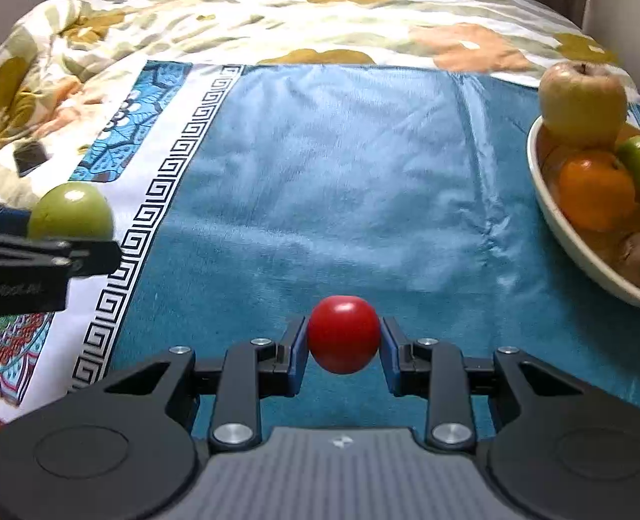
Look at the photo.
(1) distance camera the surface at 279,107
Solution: The camera is 12.6 inches from the surface at 279,107.
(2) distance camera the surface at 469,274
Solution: The camera is 8.5 inches from the surface at 469,274.
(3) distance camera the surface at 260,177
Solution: The camera is 10.8 inches from the surface at 260,177.
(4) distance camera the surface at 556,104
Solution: The camera is 8.0 inches from the surface at 556,104.
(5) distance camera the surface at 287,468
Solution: The camera is 2.0 inches from the surface at 287,468.
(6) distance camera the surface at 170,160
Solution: The camera is 11.5 inches from the surface at 170,160.
